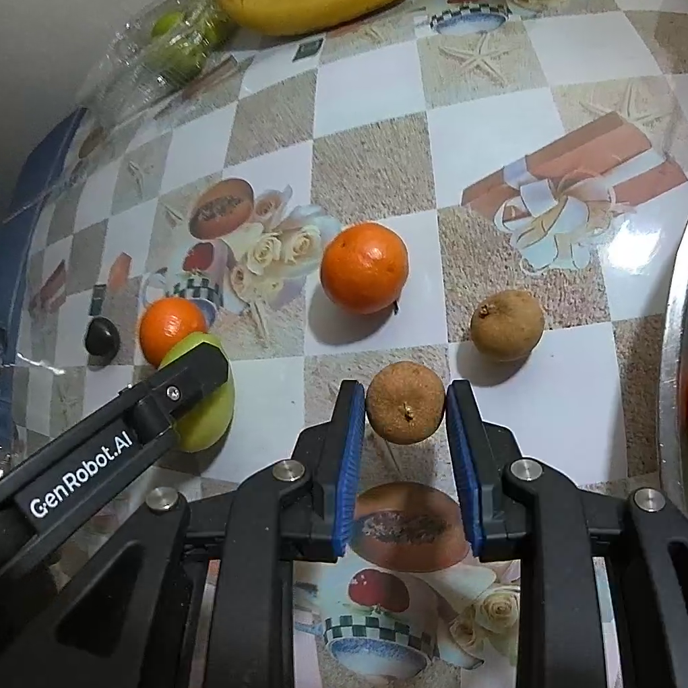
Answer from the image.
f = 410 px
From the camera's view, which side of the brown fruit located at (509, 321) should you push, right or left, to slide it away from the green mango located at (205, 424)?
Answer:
left
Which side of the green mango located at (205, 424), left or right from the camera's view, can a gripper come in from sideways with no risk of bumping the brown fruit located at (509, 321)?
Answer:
left
